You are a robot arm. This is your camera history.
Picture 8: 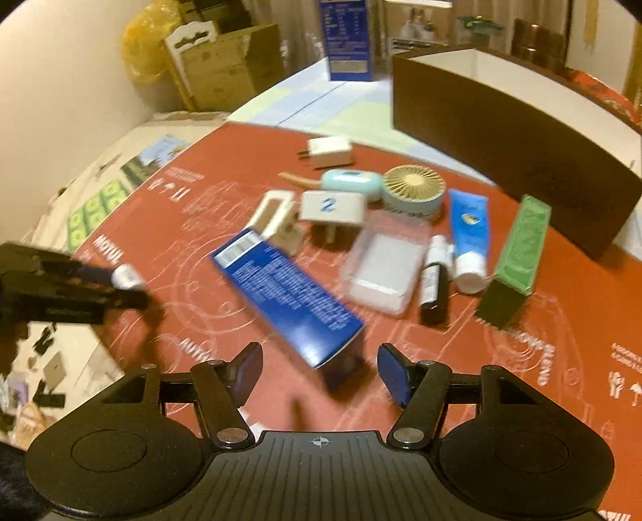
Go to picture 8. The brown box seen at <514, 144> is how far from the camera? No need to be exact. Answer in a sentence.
The brown box seen at <514, 144> appears at a camera distance of 251 mm.

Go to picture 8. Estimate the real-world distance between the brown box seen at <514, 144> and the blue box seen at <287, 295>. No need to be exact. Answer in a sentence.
The distance from the brown box seen at <514, 144> to the blue box seen at <287, 295> is 285 mm.

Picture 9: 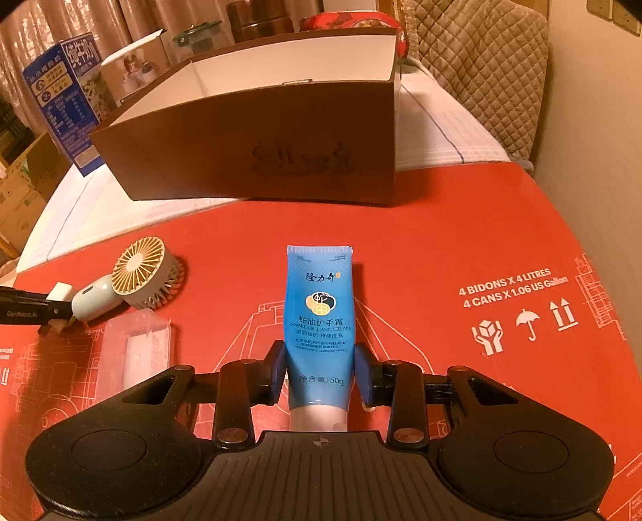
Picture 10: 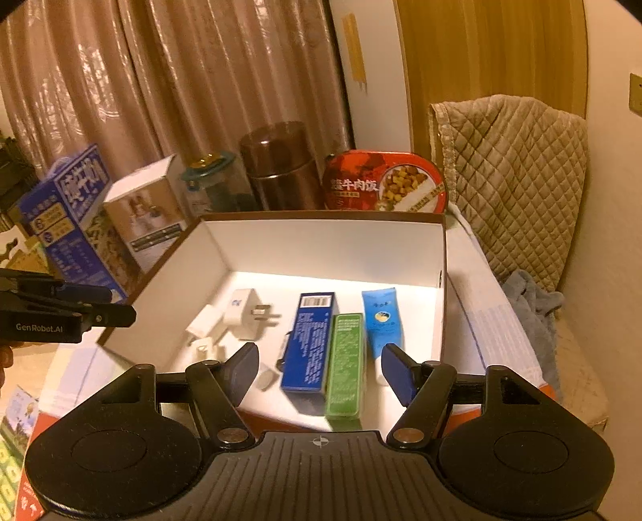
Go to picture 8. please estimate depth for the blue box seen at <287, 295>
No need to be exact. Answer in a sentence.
Seen from the camera, the blue box seen at <287, 295> lies at a depth of 180 mm.

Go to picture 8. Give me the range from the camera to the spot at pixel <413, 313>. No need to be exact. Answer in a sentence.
The distance from the camera to the spot at pixel <413, 313> is 234 mm.

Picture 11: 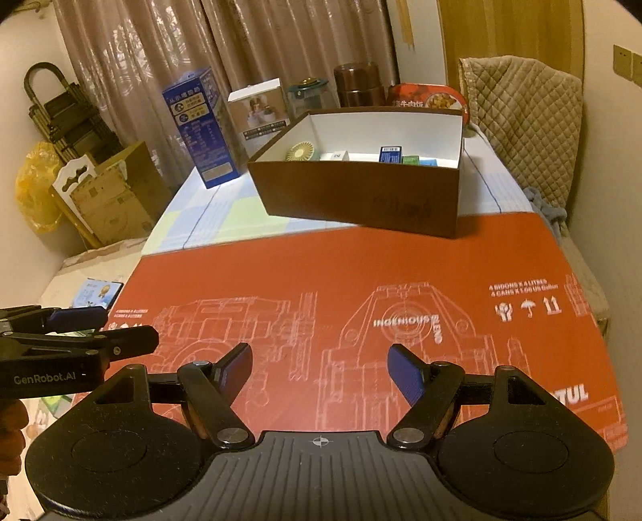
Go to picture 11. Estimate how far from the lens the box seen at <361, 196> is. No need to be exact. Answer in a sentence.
Seen from the camera, the box seen at <361, 196> lies at a depth of 430 mm.

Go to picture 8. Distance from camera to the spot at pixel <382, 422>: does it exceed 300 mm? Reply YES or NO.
NO

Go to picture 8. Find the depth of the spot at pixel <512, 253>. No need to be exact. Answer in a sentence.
The z-distance from the camera to the spot at pixel <512, 253> is 189 mm.

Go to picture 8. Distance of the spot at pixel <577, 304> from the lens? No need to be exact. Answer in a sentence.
The camera is separated from the spot at pixel <577, 304> by 209 mm.

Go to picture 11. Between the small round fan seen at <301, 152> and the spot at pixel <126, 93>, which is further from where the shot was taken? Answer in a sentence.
From the camera's viewpoint, the farther of the spot at pixel <126, 93> and the small round fan seen at <301, 152> is the spot at pixel <126, 93>.

